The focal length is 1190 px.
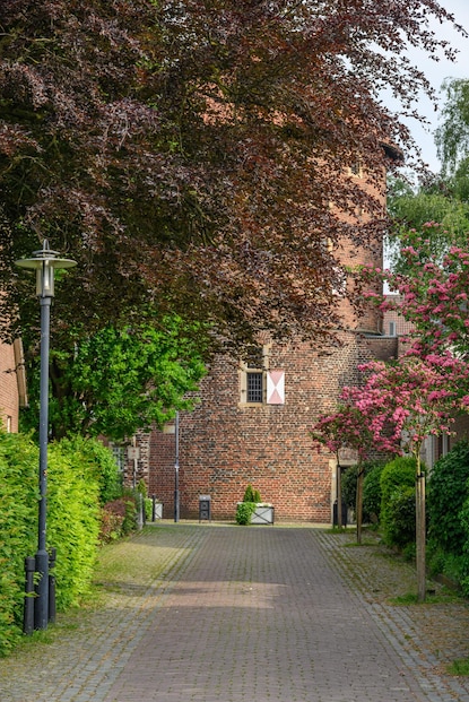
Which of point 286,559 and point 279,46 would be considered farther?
point 286,559

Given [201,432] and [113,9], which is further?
[201,432]

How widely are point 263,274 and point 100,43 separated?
2.93m

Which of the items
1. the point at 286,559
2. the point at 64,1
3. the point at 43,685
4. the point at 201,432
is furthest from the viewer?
the point at 201,432

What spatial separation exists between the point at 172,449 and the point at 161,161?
35.6 meters

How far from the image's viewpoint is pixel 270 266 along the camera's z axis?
13180mm

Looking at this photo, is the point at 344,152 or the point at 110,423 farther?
the point at 110,423

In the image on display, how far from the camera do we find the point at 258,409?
151ft

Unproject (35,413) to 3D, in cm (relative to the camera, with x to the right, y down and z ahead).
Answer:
(-503, 157, 3004)

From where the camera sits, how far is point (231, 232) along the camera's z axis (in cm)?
1302

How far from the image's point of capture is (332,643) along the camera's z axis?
12304mm

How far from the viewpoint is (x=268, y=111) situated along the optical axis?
13626 mm

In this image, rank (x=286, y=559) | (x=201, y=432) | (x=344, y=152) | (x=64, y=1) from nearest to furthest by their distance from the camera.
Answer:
1. (x=64, y=1)
2. (x=344, y=152)
3. (x=286, y=559)
4. (x=201, y=432)

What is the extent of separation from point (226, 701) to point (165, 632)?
13.7ft

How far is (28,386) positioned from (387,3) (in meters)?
18.7

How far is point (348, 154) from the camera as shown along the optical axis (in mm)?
14181

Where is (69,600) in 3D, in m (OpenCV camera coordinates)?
(-2.09, 3.17, 15.06)

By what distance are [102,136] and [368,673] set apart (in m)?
5.69

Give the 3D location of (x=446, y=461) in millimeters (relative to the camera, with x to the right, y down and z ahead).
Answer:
(3361, 1752, 18798)

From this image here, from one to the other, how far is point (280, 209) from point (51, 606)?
204 inches

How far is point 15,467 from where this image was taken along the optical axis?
12.6 metres

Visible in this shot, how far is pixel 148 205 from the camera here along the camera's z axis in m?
13.4

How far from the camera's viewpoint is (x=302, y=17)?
13213mm
